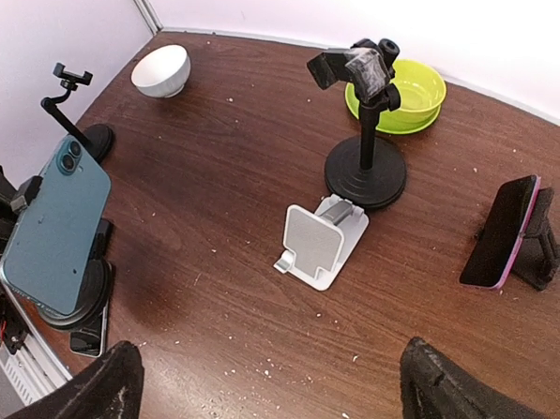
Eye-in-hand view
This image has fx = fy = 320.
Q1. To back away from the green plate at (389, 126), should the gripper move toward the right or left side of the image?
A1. Left

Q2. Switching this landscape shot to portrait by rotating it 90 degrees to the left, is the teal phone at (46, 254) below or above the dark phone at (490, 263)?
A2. Below

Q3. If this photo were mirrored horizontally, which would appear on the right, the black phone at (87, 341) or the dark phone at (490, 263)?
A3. The black phone

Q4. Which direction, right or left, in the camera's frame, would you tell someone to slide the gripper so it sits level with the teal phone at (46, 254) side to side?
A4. Left

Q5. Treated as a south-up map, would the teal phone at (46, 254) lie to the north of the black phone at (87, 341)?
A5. No

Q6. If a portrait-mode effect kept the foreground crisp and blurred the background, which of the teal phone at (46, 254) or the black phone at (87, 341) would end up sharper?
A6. The teal phone

